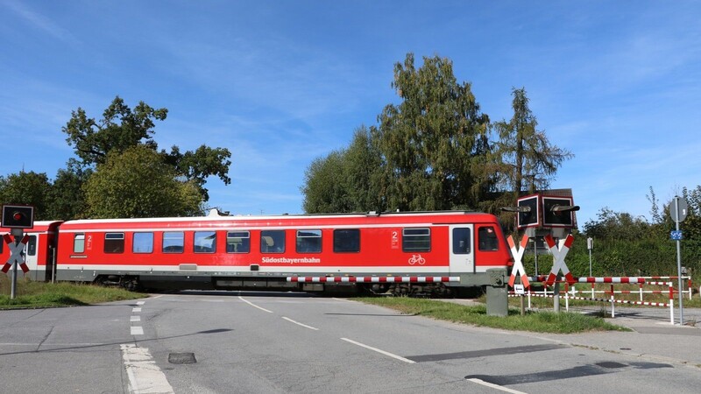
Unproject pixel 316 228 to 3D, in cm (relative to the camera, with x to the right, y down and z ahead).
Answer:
(-138, 127, 2434)

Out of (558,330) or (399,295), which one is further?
(399,295)

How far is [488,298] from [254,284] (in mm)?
12837

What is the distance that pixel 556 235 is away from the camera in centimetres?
1377

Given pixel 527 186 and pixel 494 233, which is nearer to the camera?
pixel 494 233

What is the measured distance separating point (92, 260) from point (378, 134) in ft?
85.1

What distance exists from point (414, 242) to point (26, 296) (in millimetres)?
13639

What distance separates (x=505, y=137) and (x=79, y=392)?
38.3 m

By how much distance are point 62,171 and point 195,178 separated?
23.4m

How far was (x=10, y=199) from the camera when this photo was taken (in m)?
60.1

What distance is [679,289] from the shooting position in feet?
45.5

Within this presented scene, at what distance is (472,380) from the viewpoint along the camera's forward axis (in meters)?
7.34

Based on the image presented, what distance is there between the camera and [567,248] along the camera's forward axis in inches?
543

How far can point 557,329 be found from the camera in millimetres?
12039

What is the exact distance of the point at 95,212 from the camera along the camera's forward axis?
40.7m

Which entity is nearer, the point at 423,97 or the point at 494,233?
the point at 494,233

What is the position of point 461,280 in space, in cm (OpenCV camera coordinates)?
(421, 318, 2266)

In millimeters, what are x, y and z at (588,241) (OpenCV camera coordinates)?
(12239, 2276, 30688)

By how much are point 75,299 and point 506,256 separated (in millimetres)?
15001

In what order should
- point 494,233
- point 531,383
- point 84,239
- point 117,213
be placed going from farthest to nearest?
point 117,213, point 84,239, point 494,233, point 531,383

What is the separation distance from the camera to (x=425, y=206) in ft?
143

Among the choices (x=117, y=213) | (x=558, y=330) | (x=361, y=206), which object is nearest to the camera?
(x=558, y=330)

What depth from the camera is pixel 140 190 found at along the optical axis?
129 feet
